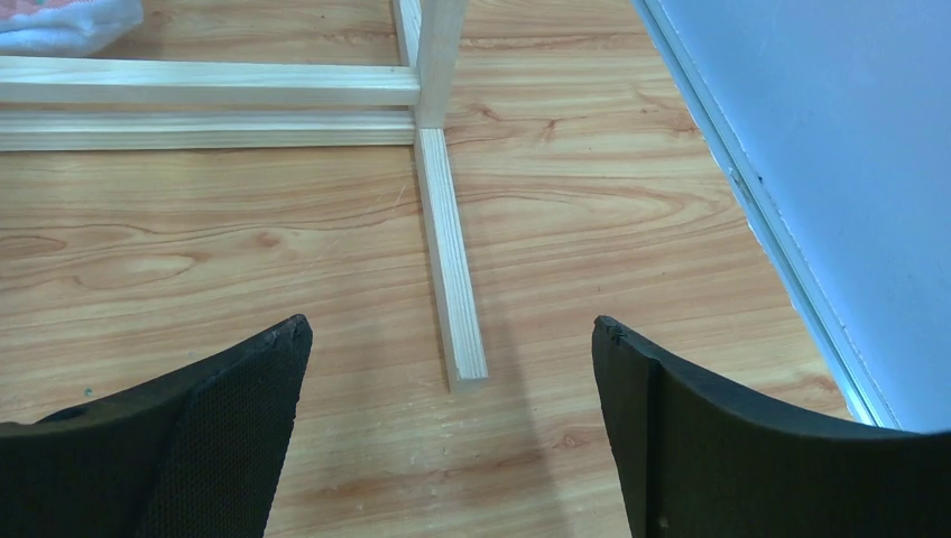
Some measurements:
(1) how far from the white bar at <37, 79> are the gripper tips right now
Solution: approximately 192 millimeters
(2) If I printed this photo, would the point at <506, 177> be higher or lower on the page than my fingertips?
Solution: higher
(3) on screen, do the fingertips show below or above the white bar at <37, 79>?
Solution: below
